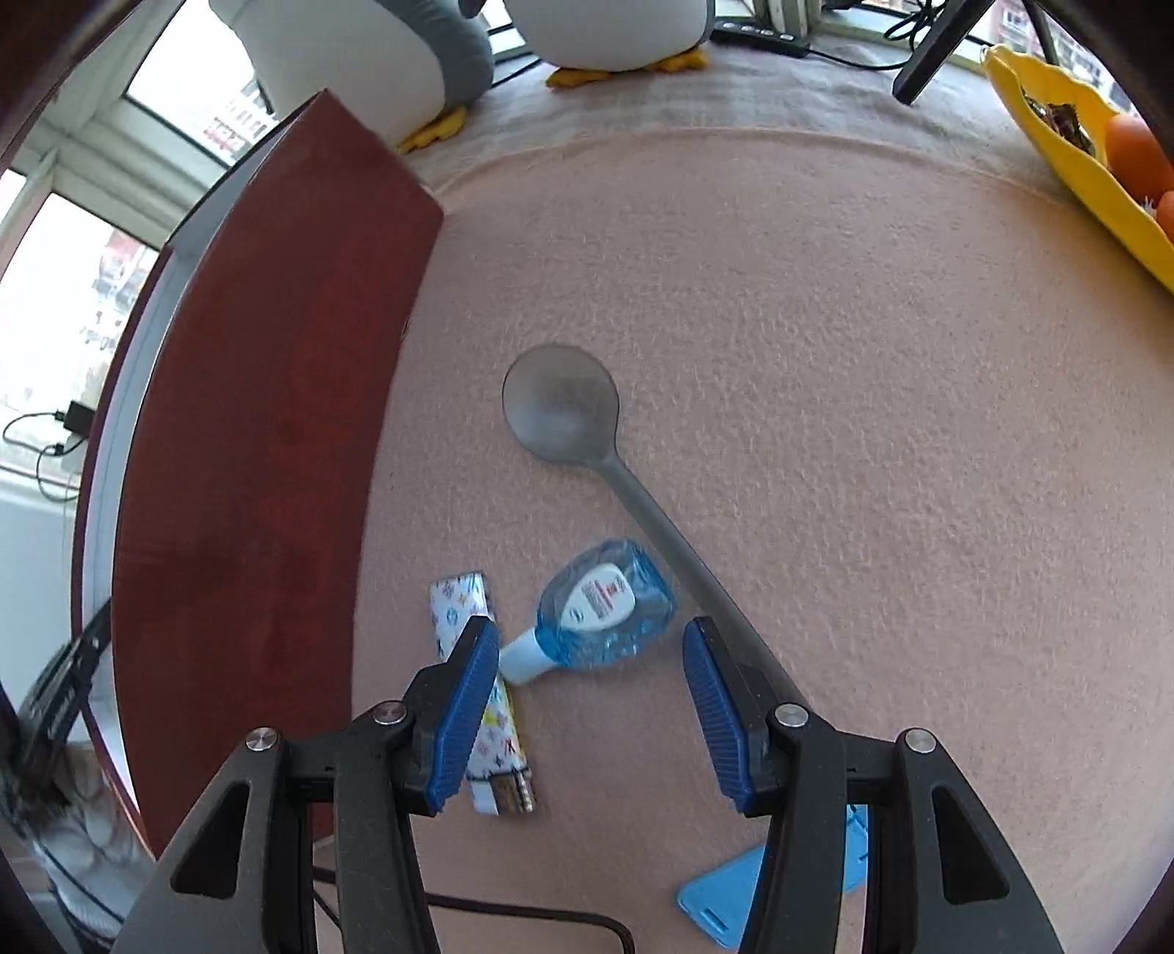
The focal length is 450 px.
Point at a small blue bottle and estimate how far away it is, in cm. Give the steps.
Pixel: (605, 604)
Edges: (548, 583), (613, 661)
Apparent size = √((613 − 548)² + (661 − 583)²) = 102 px
Actual size ≈ 2.8 cm
Depth = focal length × actual size ÷ apparent size = 450 × 2.8 ÷ 102 = 12.4 cm
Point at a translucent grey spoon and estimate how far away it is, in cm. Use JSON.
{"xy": [560, 398], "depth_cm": 14.2}
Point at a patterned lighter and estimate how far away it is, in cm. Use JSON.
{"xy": [499, 773], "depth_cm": 12.5}
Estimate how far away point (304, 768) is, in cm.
6.2
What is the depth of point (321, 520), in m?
0.15
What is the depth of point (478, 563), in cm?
15.0
